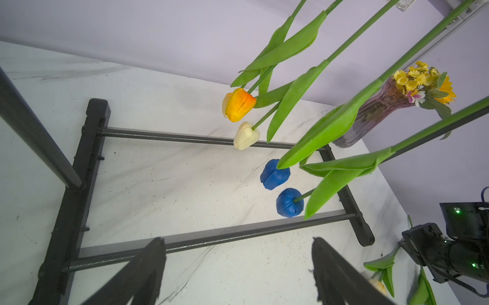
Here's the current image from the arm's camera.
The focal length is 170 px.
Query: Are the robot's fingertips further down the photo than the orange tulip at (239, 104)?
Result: yes
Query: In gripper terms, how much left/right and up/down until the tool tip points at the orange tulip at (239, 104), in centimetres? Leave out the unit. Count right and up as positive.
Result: (-0.1, 3.8)
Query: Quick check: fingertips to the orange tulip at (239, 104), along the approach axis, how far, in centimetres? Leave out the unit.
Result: 15.5
